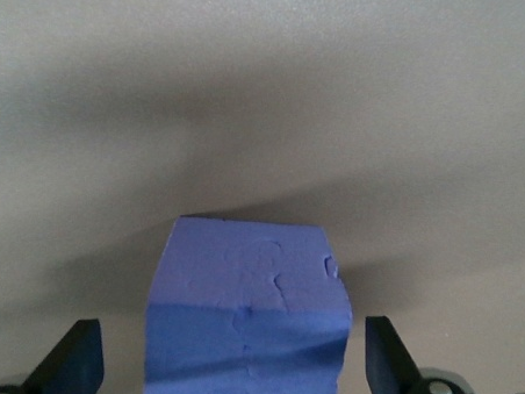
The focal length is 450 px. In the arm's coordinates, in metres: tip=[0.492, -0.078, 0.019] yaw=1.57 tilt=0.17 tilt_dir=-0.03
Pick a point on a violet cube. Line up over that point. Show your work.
Violet cube: at (249, 339)
Going straight down, the gripper lands at: (234, 323)
Gap right in the picture: about 0.006 m
Gap up in the picture: about 0.016 m (as if seen from straight overhead; perspective puts the point's pixel below the landing spot)
Picture right, in the arm's axes = (cos(yaw), sin(yaw)) = (cos(1.57), sin(1.57)) = (0.001, 1.000)
Picture up, in the arm's axes = (-sin(yaw), cos(yaw)) = (-1.000, 0.001)
Move = gap right * picture right + gap up * picture up = 0.006 * (0.001, 1.000) + 0.016 * (-1.000, 0.001) = (-0.016, 0.006) m
Target = tip + move = (0.492, -0.078) + (-0.016, 0.006) = (0.476, -0.072) m
Distance to move = sqrt((-0.016)^2 + 0.006^2) = 0.017 m
Lined up already (within 0.02 m)? 0.017 < 0.02, so yes
